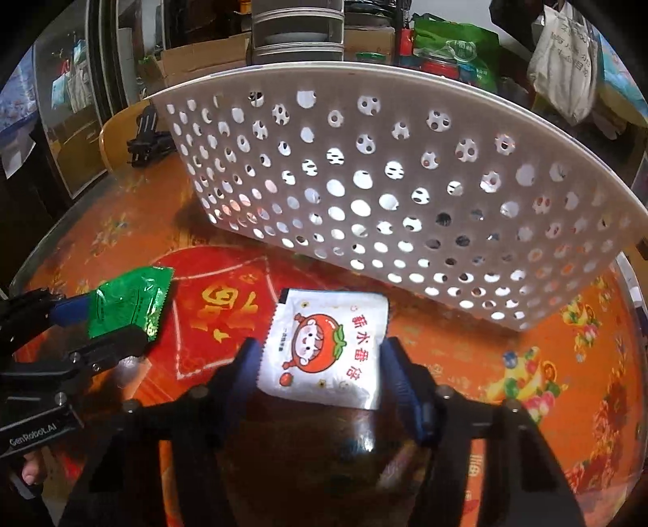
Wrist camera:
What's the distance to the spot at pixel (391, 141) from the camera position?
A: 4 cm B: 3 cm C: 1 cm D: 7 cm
D
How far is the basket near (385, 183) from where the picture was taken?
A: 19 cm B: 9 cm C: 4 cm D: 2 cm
B
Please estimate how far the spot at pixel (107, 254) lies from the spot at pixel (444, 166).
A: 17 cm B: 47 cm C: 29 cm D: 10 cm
C
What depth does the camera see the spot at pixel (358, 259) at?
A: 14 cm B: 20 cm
A
